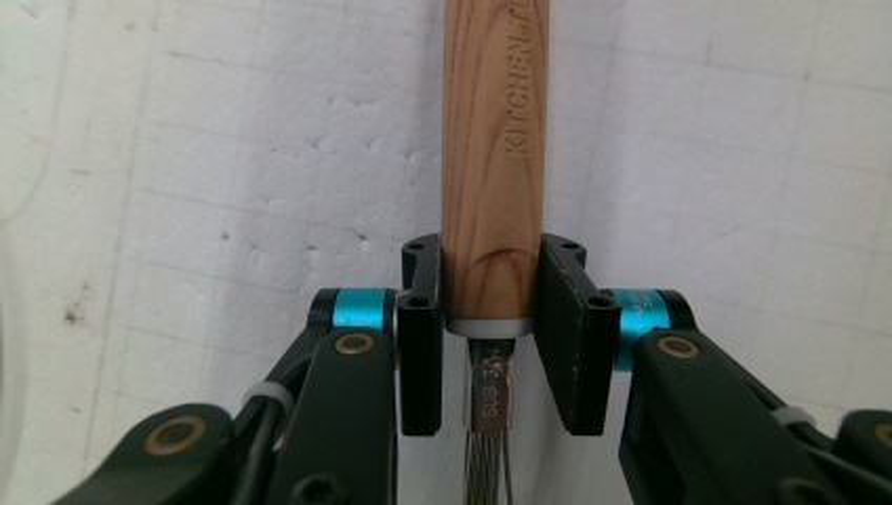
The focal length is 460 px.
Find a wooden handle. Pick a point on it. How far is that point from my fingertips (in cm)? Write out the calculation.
Where the fingertips would meet: at (485, 282), depth ≈ 11.4 cm
Wooden handle: at (497, 28), depth ≈ 7.8 cm
Forward = object depth - fingertip depth = 7.8 - 11.4 = -3.6 cm
Right of the fingertips ≈ -0.1 cm
Down from the fingertips ≈ -4.6 cm
Distance = √(forward² + right² + down²) = √((-3.6)² + (-0.1)² + (-4.6)²) = 5.8 cm
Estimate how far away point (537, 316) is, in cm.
8.6
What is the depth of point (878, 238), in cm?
11.2
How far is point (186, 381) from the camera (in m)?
0.128
